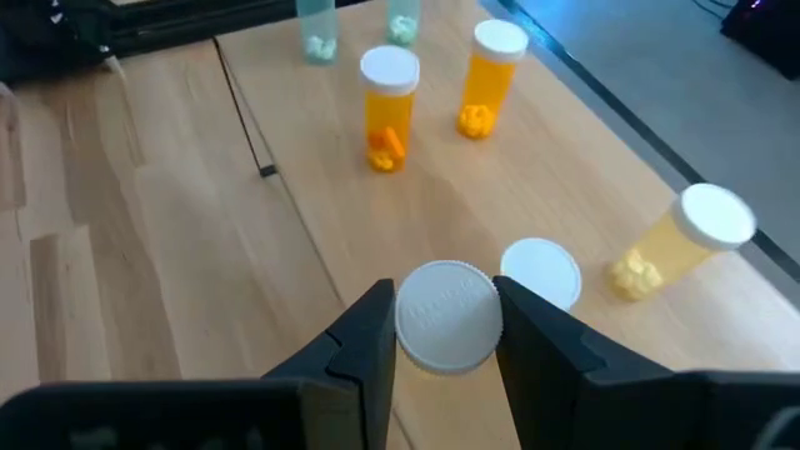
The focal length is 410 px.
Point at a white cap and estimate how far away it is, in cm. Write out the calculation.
Pixel: (448, 314)
Endpoints: (448, 261), (448, 374)
Size in pixels = 374 − 261 = 113 px
Actual size ≈ 2.6 cm
Depth = focal length × actual size / size in pixels = 410 × 2.6 / 113 = 9.4 cm
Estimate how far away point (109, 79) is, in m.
0.449
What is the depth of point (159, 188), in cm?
38.0
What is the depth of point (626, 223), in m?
0.222
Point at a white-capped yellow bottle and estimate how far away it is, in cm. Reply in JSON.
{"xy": [706, 225], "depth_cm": 14.4}
